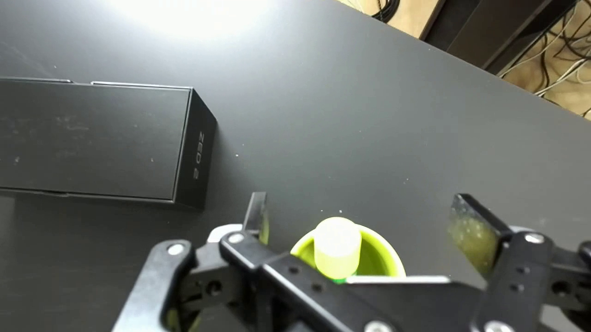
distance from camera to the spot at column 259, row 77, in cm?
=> 37.4cm
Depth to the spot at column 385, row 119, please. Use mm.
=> 357mm
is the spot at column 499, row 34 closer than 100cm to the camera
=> yes
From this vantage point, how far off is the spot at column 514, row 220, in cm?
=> 32.9cm
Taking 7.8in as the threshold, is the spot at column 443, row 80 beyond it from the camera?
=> yes
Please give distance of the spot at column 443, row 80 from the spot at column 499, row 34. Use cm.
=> 39.6cm
